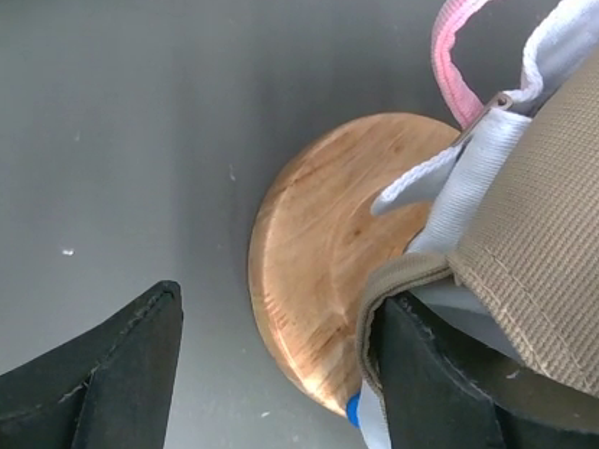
(1) If you measured straight from the spot at pixel (582, 305) to the spot at pixel (322, 264) with a ruler, what would you get? Use a full sentence.
Solution: Going straight from the spot at pixel (582, 305) to the spot at pixel (322, 264) covers 16.3 cm.
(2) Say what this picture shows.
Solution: A tan fabric item with white trim and a pink strap sits partly over a round wooden board on a grey surface, with dark gripper fingers at the bottom edge.
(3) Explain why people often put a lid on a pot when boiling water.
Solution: A lid traps heat, so the water boils faster.
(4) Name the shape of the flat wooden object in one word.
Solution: Round
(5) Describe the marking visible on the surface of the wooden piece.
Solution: Natural wood grain
